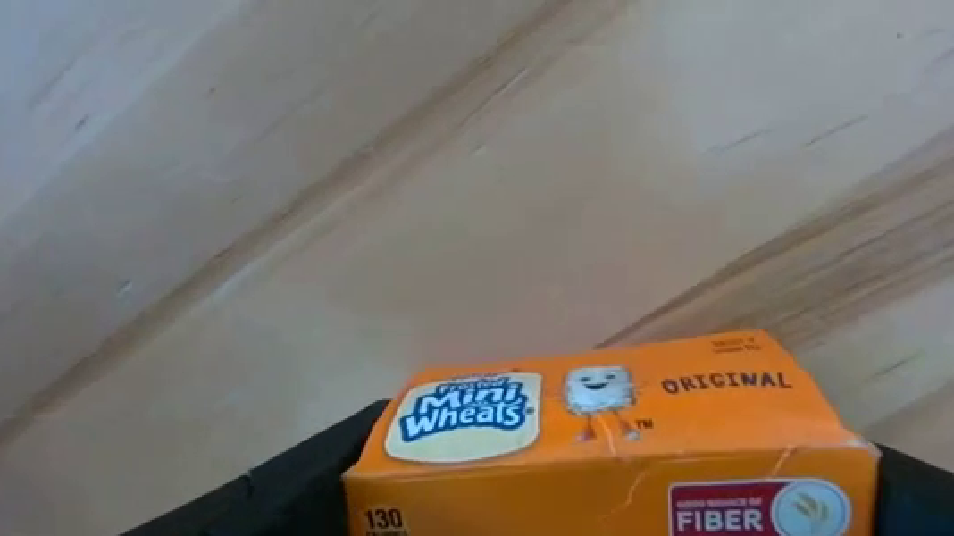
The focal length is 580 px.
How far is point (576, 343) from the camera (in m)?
0.11
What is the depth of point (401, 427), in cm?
8.6
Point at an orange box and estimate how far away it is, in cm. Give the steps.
Position in the image: (610, 497)
Opposite edges: (347, 486), (874, 486)
Span in the image = 874 - 347 = 527 px
True span ≈ 6.8 cm
Depth = focal length * true span / span in the image = 580 * 6.8 / 527 = 7.5 cm
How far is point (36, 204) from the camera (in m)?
0.11
